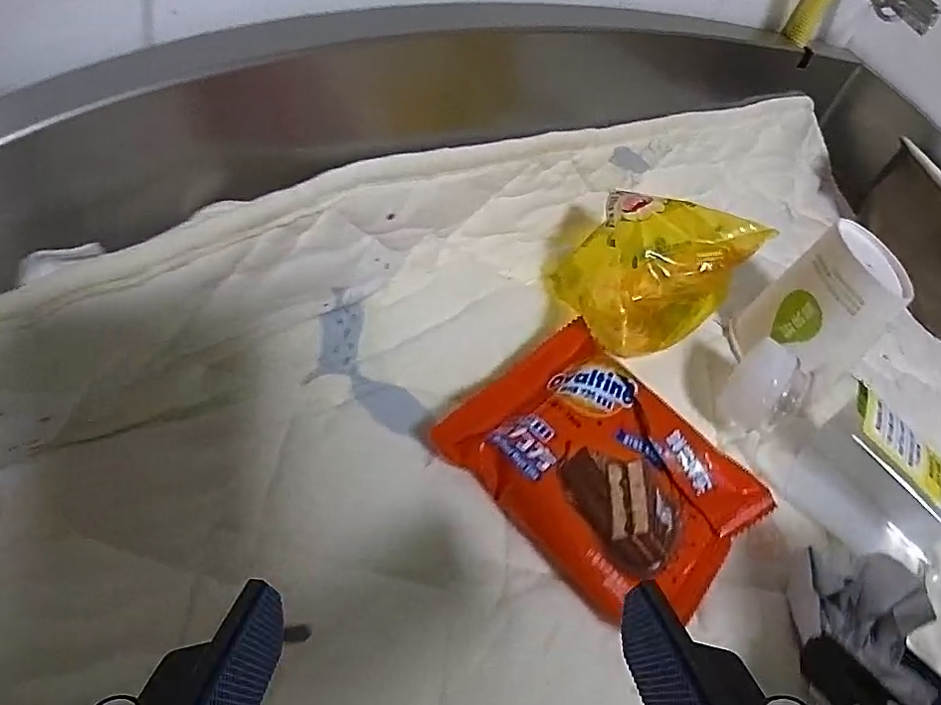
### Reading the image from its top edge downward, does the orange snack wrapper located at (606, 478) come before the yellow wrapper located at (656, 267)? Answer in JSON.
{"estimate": "no"}

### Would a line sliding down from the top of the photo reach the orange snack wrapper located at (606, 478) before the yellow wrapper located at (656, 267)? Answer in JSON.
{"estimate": "no"}

